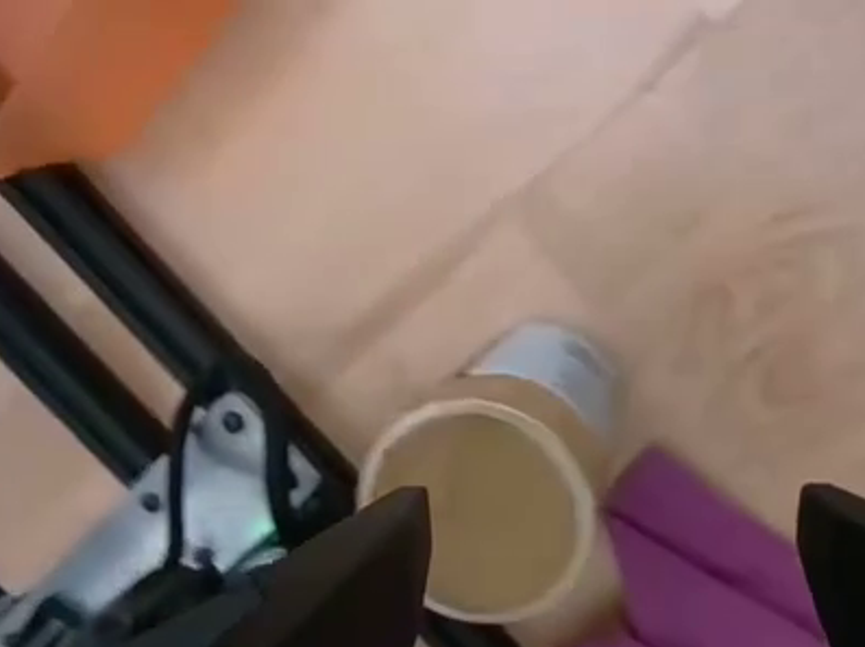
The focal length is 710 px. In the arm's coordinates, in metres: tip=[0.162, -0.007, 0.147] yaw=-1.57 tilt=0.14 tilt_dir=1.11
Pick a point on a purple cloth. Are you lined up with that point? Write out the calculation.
Purple cloth: at (709, 635)
Spot straight below the gripper: (623, 328)
Gap right in the image ≈ 0.037 m
Gap up in the image ≈ -0.112 m
Image right, in the arm's axes = (cos(yaw), sin(yaw)) = (cos(-1.57), sin(-1.57)) = (0.001, -1.000)
Image up, in the arm's axes = (-sin(yaw), cos(yaw)) = (1.000, 0.001)
Move = gap right × image right + gap up × image up = 0.037 × (0.001, -1.000) + (-0.112) × (1.000, 0.001) = (-0.112, -0.037) m
Target = tip + move = (0.162, -0.007) + (-0.112, -0.037) = (0.050, -0.044) m
Distance to move = √((-0.112)² + (-0.037)²) = 0.118 m
Lined up (within 0.02 m)? 0.118 ≥ 0.02, so no
